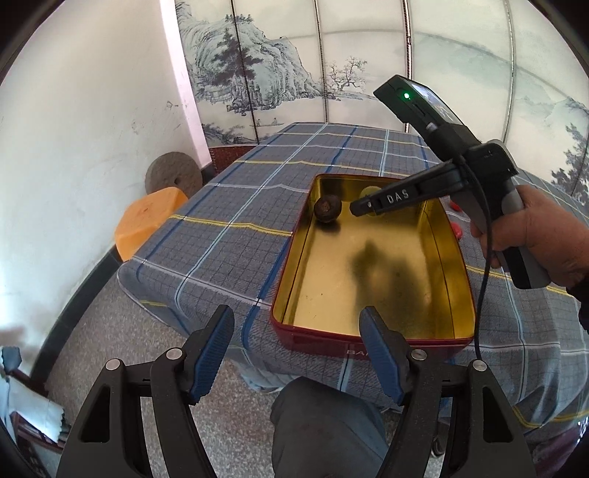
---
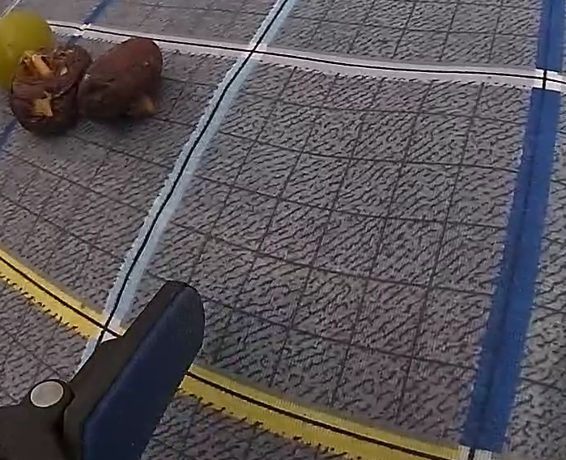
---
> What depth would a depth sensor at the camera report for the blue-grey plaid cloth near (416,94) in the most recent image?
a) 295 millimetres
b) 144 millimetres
b
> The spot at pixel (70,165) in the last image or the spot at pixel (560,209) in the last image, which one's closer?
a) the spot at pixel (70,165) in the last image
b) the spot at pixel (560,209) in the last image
b
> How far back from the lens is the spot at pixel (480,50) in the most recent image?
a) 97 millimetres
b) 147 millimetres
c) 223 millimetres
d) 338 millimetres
b
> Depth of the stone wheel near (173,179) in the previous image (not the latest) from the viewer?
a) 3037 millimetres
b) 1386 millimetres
b
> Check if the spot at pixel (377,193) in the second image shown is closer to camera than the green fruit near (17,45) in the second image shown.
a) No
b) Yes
b
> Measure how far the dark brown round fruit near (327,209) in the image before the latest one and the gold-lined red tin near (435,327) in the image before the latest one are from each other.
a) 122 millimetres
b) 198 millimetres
b
